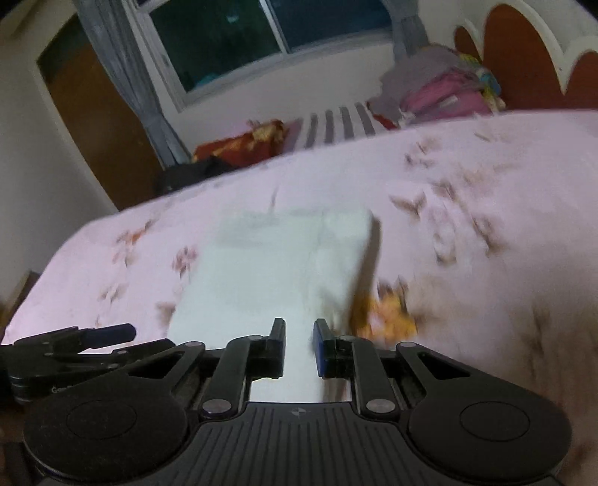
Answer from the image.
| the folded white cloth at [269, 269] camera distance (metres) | 0.27 |
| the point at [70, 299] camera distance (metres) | 0.47 |
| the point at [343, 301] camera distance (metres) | 0.21 |
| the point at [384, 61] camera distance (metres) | 1.48 |
